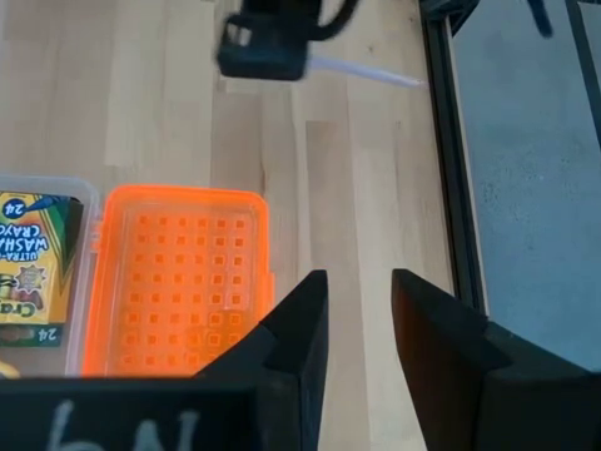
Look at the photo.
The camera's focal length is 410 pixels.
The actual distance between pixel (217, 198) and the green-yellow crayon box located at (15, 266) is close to 6 inches.
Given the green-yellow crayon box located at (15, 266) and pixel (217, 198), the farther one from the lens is pixel (217, 198).
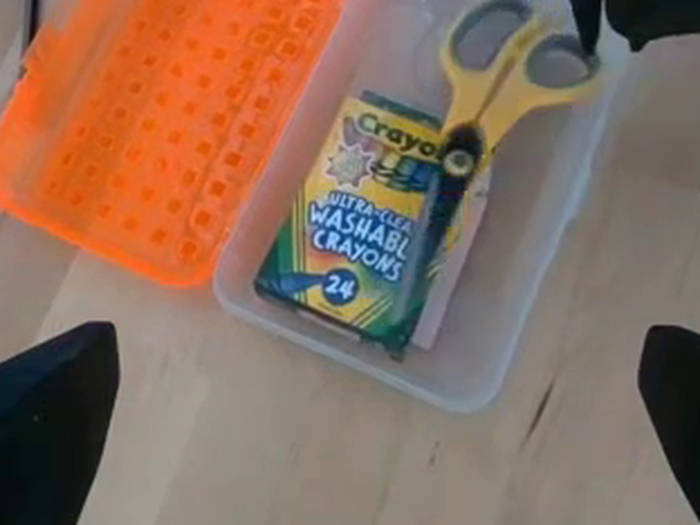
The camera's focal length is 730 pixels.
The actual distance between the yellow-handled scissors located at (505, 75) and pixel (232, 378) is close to 8 inches.
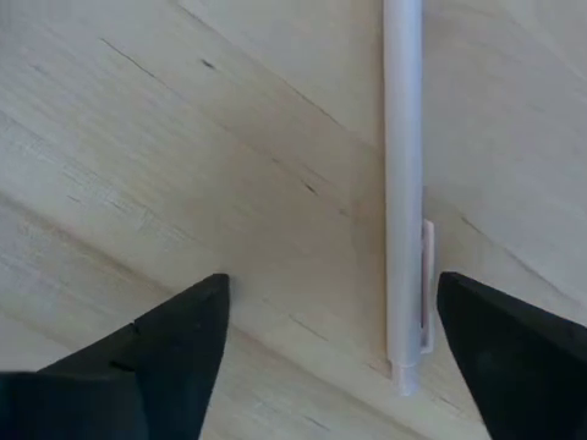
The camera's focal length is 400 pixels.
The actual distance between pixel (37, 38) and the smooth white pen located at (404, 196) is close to 4 inches.
